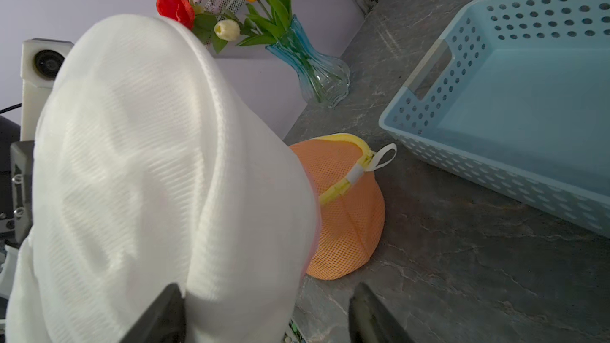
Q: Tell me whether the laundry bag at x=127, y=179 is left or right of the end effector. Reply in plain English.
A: I'm going with left.
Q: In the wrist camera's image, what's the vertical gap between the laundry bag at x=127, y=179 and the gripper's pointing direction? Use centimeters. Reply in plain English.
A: Go 3.0 cm up.
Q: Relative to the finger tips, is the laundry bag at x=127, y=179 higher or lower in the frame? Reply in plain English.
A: In the frame, the laundry bag at x=127, y=179 appears higher than the finger tips.
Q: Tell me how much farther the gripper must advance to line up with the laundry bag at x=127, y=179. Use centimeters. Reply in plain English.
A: Roughly 2.3 cm ahead of the tips.
